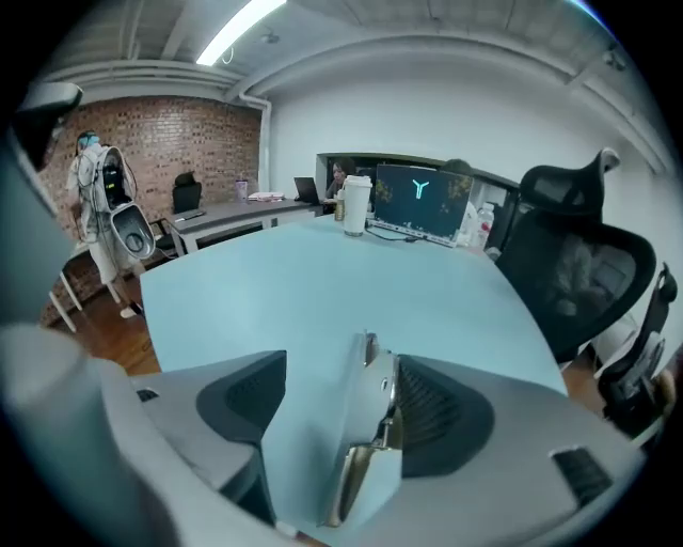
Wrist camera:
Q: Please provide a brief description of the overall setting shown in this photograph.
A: The photograph shows an office-like room with desks, computers and mesh-backed chairs, viewed through a wide-angle lens. One wall is brick, and pipes run along the ceiling. A person stands on the left, and someone else is seated towards the back.
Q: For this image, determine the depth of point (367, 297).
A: 260 millimeters
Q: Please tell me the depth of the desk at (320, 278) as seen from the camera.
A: 301 millimeters
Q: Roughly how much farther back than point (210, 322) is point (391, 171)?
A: 352 millimeters
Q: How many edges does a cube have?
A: Twelve edges.
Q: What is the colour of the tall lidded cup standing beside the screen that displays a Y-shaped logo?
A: The cup is white.
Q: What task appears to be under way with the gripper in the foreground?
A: The gripper appears to be holding a shiny metal object over the table.
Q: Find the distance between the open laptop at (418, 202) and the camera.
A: 540 millimeters
